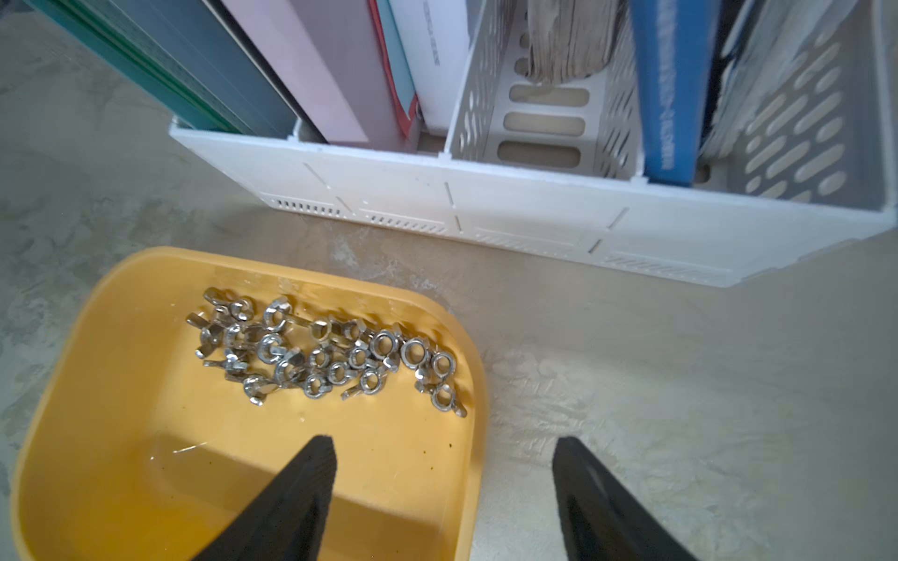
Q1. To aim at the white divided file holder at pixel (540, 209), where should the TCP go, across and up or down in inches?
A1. 2 inches right and 2 inches up

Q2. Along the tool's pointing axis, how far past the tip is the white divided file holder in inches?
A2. 4 inches

